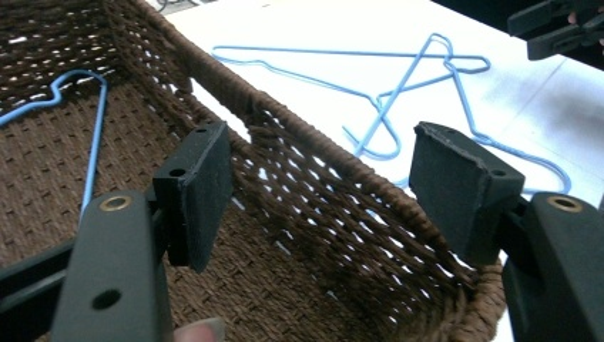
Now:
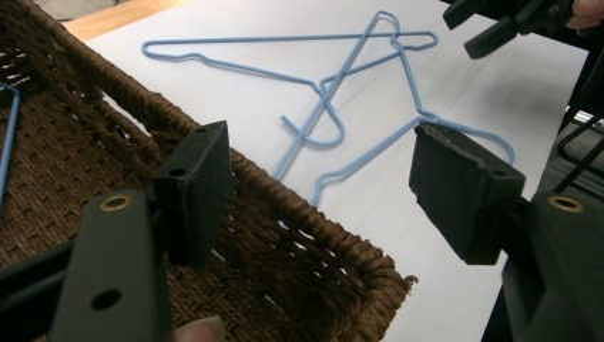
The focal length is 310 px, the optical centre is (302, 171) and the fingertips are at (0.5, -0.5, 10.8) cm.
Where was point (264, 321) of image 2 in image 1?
[329, 314]
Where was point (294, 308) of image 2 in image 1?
[360, 305]
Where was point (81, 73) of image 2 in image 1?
[185, 69]
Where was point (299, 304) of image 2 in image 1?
[371, 300]
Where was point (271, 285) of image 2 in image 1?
[341, 281]
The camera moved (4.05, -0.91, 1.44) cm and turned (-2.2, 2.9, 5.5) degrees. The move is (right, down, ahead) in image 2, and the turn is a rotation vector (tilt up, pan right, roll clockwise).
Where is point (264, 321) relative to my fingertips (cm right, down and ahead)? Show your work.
Match in image 1: (329, 314)
Lens distortion: small
Corrected for the turn = (329, 314) rotated by (2.2, -2.9, -5.5) degrees = (326, 297)
Shift in x = 326 - 264 = 62 px
Pixels from centre = 326 - 302 = 24 px
Depth = (focal length * move right - pixels from centre * move ahead) / shift = (310 * 4.05 - 24 * 1.44) / 62 = (1255.5 - 34.56) / 62 = 1220.94 / 62 = 19.7 cm
Right of the camera = (x - centre x) * depth / focal length = (264 - 302) * 19.7 / 310 = -2.4 cm
Down from the camera = (y - centre y) * depth / focal length = (321 - 171) * 19.7 / 310 = 9.5 cm
Offset = (right, down, depth) - fingertips = (-2.4, 9.5, 19.7) - (0.5, -0.5, 10.8) = (-2.9, 10.0, 8.9) cm
Between the fingers? no
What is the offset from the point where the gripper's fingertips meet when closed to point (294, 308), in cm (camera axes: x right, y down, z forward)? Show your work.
Match in image 1: (360, 305)
Lens distortion: small
Corrected for the turn = (360, 305) rotated by (2.2, -2.9, -5.5) degrees = (355, 285)
Shift in x = 355 - 294 = 61 px
Pixels from centre = 355 - 302 = 53 px
Depth = (focal length * move right - pixels from centre * move ahead) / shift = (310 * 4.05 - 53 * 1.44) / 61 = (1255.5 - 76.32) / 61 = 1179.18 / 61 = 19.3 cm
Right of the camera = (x - centre x) * depth / focal length = (294 - 302) * 19.3 / 310 = -0.5 cm
Down from the camera = (y - centre y) * depth / focal length = (308 - 171) * 19.3 / 310 = 8.5 cm
Offset = (right, down, depth) - fingertips = (-0.5, 8.5, 19.3) - (0.5, -0.5, 10.8) = (-1.0, 9.0, 8.5) cm
Between the fingers? no
